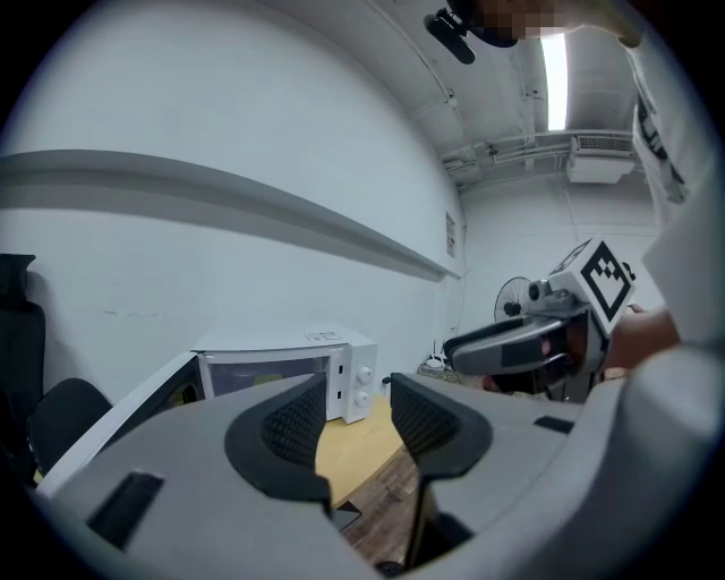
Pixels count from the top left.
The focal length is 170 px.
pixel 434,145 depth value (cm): 183
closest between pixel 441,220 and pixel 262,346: pixel 262,346
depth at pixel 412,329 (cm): 168
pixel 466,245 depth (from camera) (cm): 261
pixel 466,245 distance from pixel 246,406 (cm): 323
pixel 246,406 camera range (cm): 6
